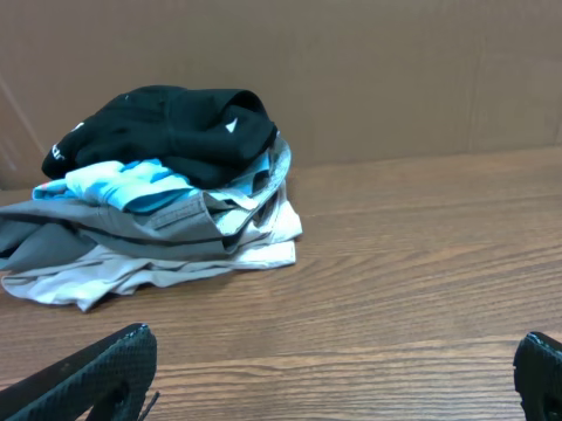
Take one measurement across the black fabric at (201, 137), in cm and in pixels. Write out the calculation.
Physical size ≈ 20.2 cm
Endpoints: (72, 131), (272, 141)
Apparent size = √((272 - 72)² + (141 - 131)²) = 200 px
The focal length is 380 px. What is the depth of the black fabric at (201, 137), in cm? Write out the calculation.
Depth = focal length × physical size / apparent size = 380 × 20.2 / 200 = 38.4 cm
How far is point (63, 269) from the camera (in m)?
0.368
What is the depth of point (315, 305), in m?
0.345
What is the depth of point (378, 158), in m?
0.620
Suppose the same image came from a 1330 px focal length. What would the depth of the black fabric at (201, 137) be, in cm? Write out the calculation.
Depth = focal length × physical size / apparent size = 1330 × 20.2 / 200 = 134.3 cm
